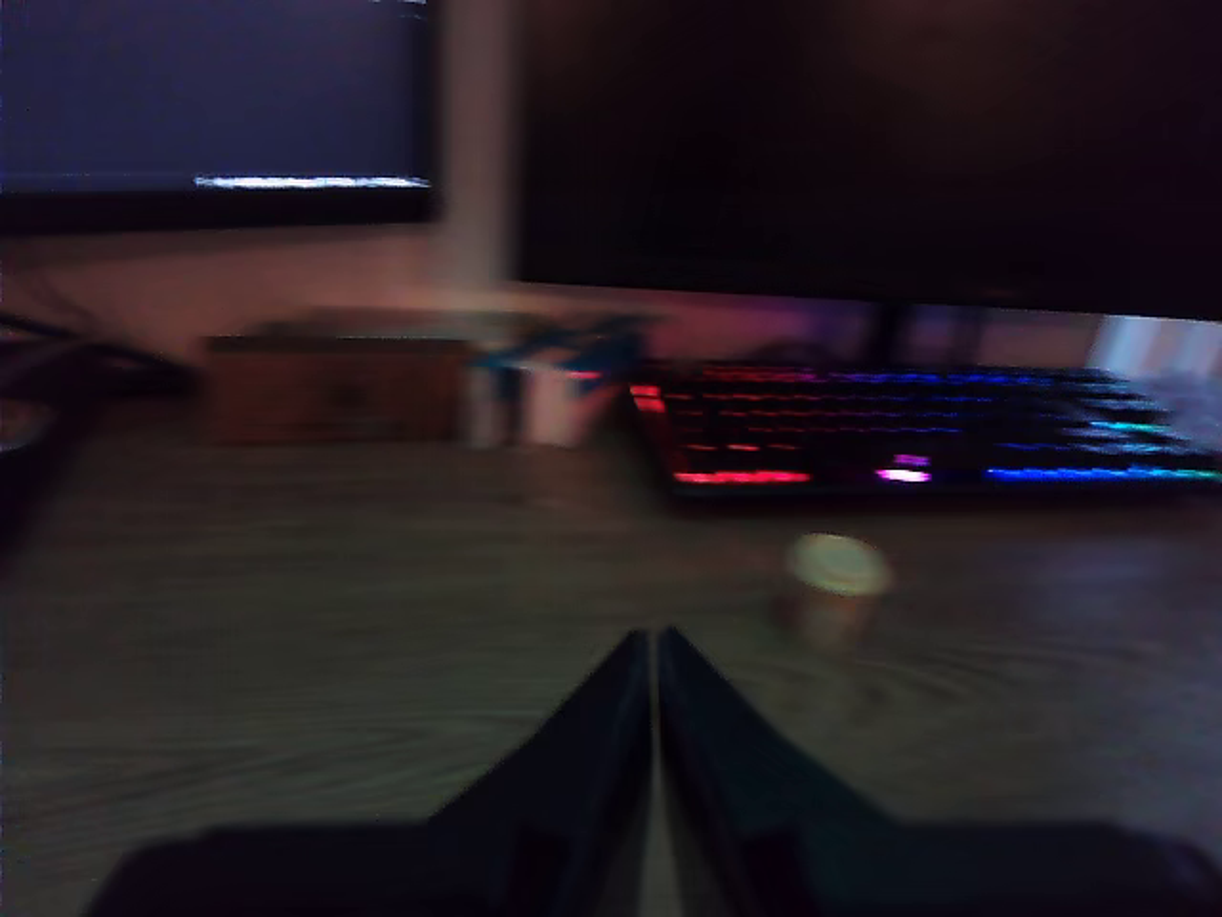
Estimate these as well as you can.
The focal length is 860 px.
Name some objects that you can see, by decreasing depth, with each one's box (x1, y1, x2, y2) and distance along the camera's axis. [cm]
1. black computer monitor: [516, 0, 1222, 319], 48.3 cm
2. brown wooden box: [206, 334, 472, 443], 48.3 cm
3. black backlit keyboard: [630, 363, 1222, 495], 48.1 cm
4. black computer monitor: [0, 0, 437, 235], 38.1 cm

